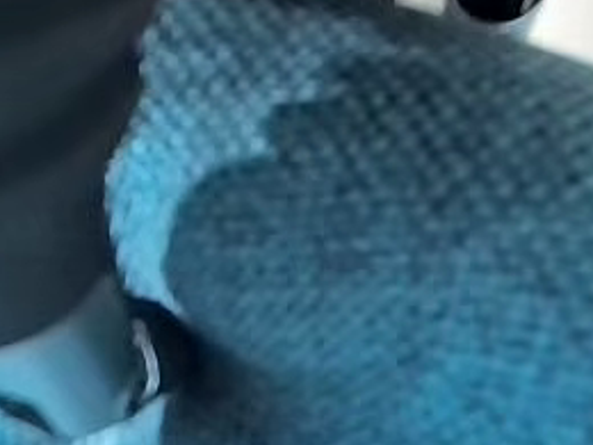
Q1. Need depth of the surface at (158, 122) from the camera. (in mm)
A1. That's 96 millimeters.

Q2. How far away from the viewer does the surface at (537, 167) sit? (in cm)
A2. The surface at (537, 167) sits about 8.4 centimeters away.

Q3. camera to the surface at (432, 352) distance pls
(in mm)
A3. 84 millimeters.

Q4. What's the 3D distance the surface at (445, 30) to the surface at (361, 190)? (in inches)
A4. ~0.9 inches

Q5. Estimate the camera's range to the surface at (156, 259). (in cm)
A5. 9.6 centimeters, roughly.

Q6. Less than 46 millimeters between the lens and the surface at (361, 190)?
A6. nope

